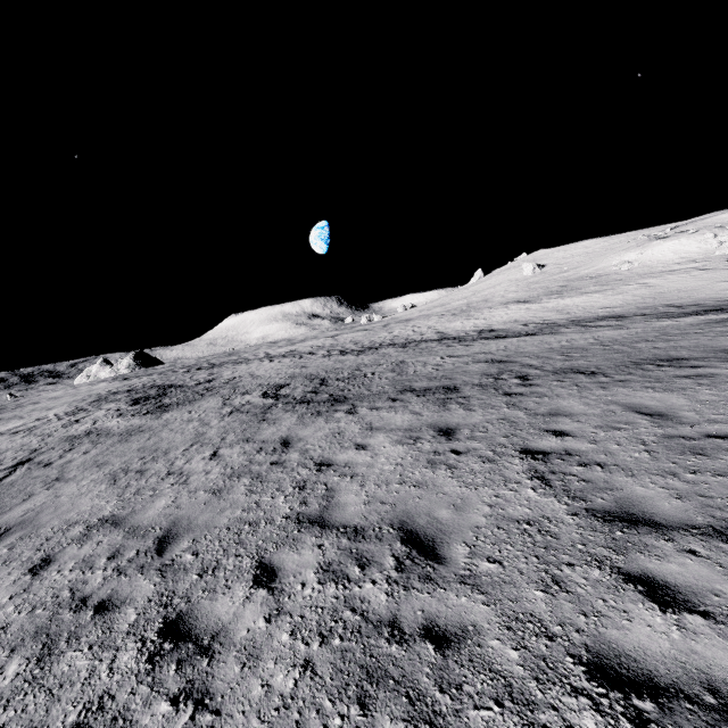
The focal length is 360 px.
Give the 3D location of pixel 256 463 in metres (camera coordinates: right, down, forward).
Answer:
(-2.54, 2.35, 8.59)

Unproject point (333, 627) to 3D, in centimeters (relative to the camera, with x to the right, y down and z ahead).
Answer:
(-29, 257, 355)

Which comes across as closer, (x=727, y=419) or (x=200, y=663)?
(x=200, y=663)

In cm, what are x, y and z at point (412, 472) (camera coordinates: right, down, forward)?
(88, 197, 660)

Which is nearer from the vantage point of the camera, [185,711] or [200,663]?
[185,711]

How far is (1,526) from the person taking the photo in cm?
765

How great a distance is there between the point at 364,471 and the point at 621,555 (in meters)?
4.21

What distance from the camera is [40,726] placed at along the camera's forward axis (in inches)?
122

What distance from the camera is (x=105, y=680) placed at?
344 cm

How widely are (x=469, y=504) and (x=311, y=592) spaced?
246 centimetres

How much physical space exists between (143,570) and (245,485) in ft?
8.08

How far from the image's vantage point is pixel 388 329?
5053cm

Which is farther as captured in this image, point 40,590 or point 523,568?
point 40,590

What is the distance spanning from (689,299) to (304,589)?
30259 mm

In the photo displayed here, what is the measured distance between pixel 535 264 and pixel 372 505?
67.8 metres

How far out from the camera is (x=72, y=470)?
10945mm

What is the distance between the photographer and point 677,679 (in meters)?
2.56

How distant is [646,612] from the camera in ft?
10.2

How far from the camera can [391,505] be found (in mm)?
5594

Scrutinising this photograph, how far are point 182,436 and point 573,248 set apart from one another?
75582mm

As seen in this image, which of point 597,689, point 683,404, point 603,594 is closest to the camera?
point 597,689

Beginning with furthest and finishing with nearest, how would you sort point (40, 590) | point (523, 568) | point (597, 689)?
1. point (40, 590)
2. point (523, 568)
3. point (597, 689)

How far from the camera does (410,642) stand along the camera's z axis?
3.24 metres
